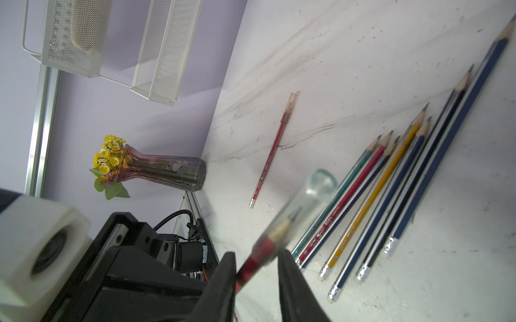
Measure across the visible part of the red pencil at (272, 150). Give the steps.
Actual size ≈ 20.0 cm
Opposite edges: (251, 207), (295, 92)
Size in the image = sqrt((295 - 251)^2 + (207 - 92)^2) = 123 px
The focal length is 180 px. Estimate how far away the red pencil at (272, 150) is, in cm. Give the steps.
Distance = focal length * actual size / size in the image = 180 * 20.0 / 123 = 29.3 cm
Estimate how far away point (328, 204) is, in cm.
20.6
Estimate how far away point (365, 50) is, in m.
0.209
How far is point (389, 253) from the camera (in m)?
0.152
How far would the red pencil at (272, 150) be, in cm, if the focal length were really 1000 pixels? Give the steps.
Distance = focal length * actual size / size in the image = 1000 * 20.0 / 123 = 162.6 cm
